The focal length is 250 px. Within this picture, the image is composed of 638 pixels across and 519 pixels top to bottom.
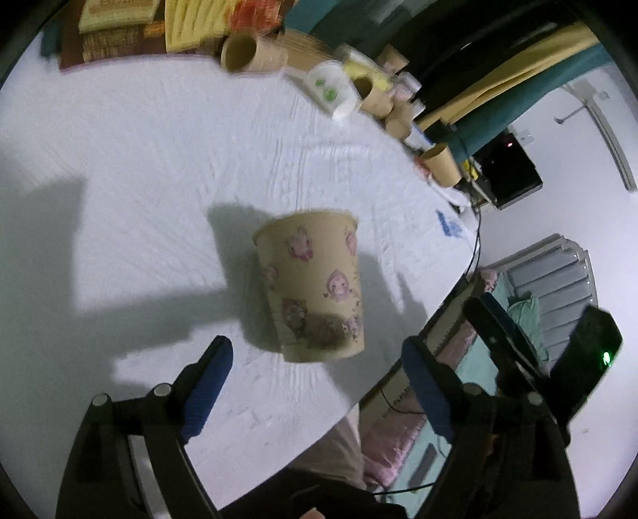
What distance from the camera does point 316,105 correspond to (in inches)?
12.99

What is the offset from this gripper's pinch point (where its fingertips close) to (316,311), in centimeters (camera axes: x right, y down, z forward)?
(0.1, -1.3, 0.1)

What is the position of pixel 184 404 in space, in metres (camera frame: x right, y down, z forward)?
(-0.044, 0.044, 0.064)

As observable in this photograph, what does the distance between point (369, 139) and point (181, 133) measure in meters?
0.31

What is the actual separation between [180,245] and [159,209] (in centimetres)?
3.4

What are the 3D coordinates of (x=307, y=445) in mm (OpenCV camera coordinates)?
(-6, 129, 149)

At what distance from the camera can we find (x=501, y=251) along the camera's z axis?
167.6 centimetres

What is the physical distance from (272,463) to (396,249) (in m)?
0.26

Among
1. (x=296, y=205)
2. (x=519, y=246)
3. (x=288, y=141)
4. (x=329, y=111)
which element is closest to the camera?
(x=296, y=205)

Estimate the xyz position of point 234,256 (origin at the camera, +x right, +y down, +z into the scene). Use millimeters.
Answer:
(-60, -11, 173)

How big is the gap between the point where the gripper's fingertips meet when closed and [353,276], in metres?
0.04

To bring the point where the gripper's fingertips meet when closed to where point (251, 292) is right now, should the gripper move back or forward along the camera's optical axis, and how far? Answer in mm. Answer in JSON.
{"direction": "forward", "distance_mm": 40}

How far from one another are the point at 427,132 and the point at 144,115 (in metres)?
0.62

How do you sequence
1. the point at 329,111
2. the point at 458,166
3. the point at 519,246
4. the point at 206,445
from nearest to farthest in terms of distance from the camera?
the point at 206,445
the point at 329,111
the point at 458,166
the point at 519,246

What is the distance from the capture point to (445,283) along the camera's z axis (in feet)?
1.14

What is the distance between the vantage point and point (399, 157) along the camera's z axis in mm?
421

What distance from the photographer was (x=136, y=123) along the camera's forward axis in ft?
0.50

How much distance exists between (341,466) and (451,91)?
126.5 cm

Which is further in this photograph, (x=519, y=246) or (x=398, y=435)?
(x=519, y=246)

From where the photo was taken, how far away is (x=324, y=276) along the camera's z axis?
0.13 metres

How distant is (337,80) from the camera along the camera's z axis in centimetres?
29.3

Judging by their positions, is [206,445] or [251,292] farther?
[251,292]

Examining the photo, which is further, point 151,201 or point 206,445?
point 151,201

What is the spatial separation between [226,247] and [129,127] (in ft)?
0.52

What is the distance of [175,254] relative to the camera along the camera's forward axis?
0.15 m

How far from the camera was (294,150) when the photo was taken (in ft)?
0.83

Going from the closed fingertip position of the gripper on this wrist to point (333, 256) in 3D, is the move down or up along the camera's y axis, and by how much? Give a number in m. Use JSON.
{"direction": "up", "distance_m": 0.043}
